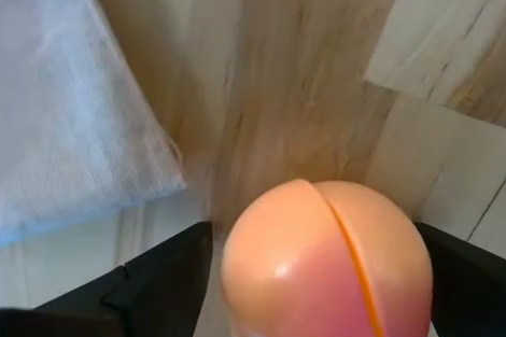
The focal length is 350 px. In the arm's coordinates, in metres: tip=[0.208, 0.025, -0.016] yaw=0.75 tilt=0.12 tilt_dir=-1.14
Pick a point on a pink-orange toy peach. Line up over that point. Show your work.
Pink-orange toy peach: pixel (327, 268)
Spot straight below the gripper: (318, 242)
Offset right in the picture ~ 0.000 m
Offset up in the picture ~ 0.015 m (measured parallel to the ground, though from here the point appears below the landing spot)
Picture right, in the arm's axes = (cos(yaw), sin(yaw)) = (cos(0.75), sin(0.75)) = (0.732, 0.682)
Picture up, in the arm's axes = (-sin(yaw), cos(yaw)) = (-0.682, 0.732)
Move = offset right * picture right + offset up * picture up = 0.000 * (0.732, 0.682) + 0.015 * (-0.682, 0.732) = (-0.010, 0.011) m
New position = tip + move = (0.208, 0.025) + (-0.010, 0.011) = (0.198, 0.036) m
Length of the move = sqrt((-0.010)**2 + 0.011**2) = 0.015 m
Lined up already (within 0.02 m)? 0.015 < 0.02, so yes
